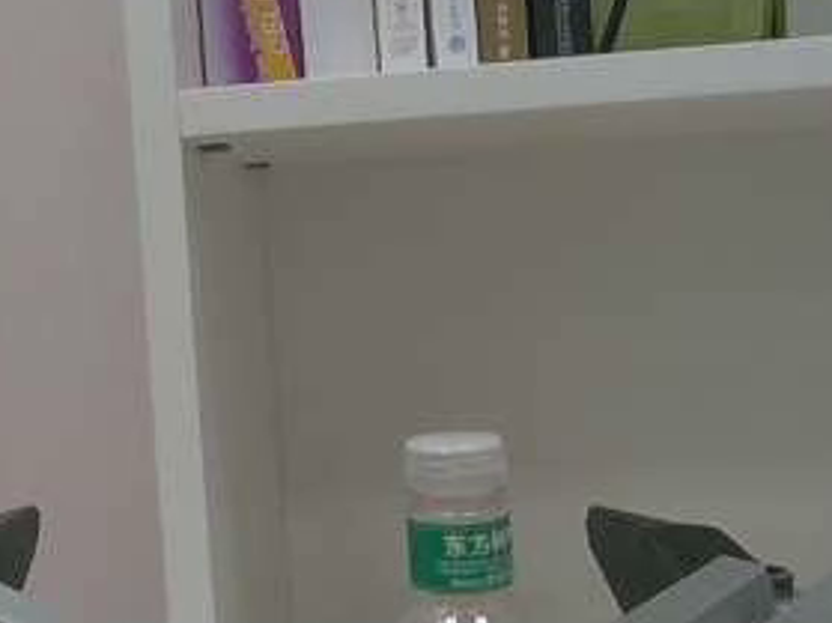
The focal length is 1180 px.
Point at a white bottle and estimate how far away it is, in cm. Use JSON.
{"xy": [451, 469], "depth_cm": 45.1}
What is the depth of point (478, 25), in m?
0.476
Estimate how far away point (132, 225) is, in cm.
69.4
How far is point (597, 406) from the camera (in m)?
0.654
